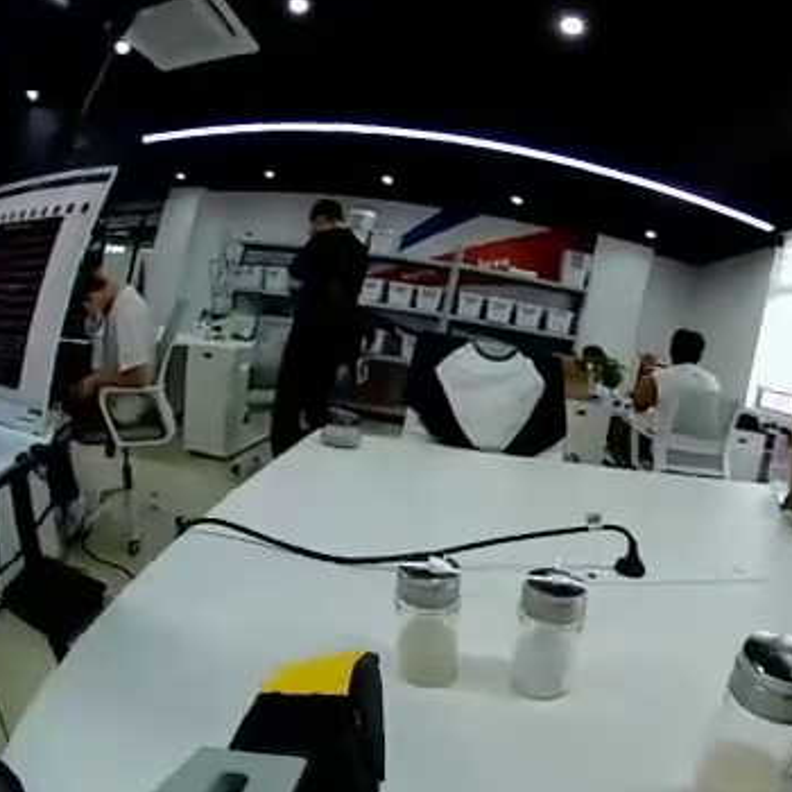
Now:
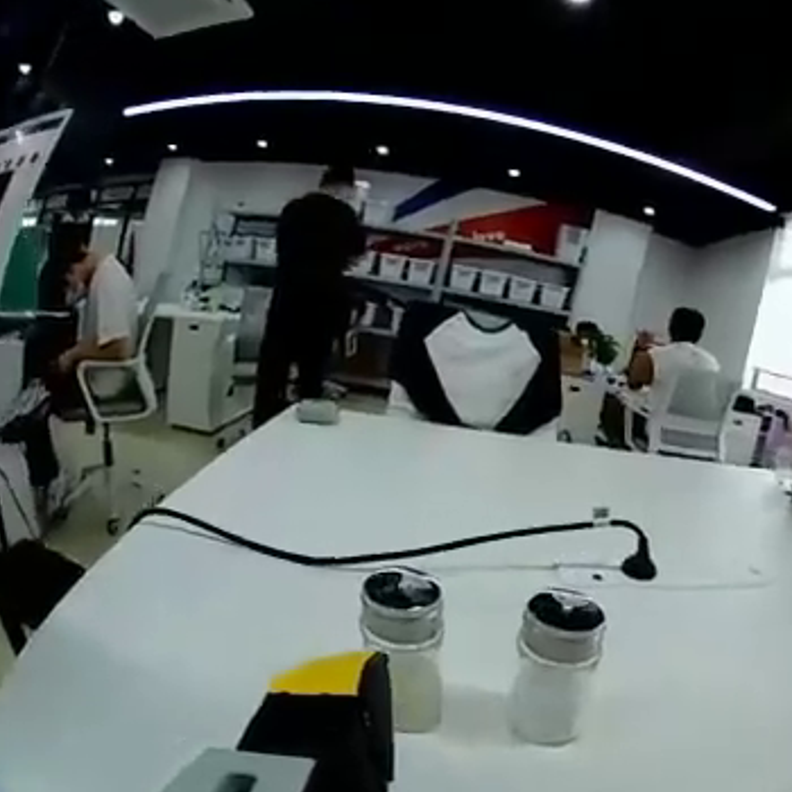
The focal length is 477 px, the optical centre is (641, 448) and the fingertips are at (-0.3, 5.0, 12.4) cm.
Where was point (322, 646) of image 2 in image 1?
[342, 633]
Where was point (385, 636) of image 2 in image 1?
[415, 603]
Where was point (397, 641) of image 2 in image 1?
[423, 607]
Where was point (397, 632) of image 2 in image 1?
[424, 599]
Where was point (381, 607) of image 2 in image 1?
[413, 579]
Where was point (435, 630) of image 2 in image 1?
[455, 599]
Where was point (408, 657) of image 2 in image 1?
[427, 621]
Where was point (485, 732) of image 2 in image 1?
[492, 685]
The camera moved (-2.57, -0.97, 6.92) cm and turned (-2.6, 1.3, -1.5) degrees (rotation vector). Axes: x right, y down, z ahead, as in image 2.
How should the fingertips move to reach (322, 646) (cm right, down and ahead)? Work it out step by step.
Match in image 1: (342, 633)
Lens distortion: too large to triangulate
Depth ≈ 24.5 cm
Right of the camera ≈ -21.3 cm
Down from the camera ≈ 13.2 cm
From the fingertips = (right, down, depth) - fingertips = (-21.3, 13.2, 24.5) - (-0.3, 5.0, 12.4) = (-21.0, 8.2, 12.1) cm
Between the fingers? no
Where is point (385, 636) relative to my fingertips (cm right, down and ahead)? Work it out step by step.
Match in image 1: (415, 603)
Lens distortion: too large to triangulate
Depth ≈ 19.3 cm
Right of the camera ≈ -12.4 cm
Down from the camera ≈ 9.1 cm
From the fingertips = (right, down, depth) - fingertips = (-12.4, 9.1, 19.3) - (-0.3, 5.0, 12.4) = (-12.1, 4.1, 6.9) cm
Between the fingers? no
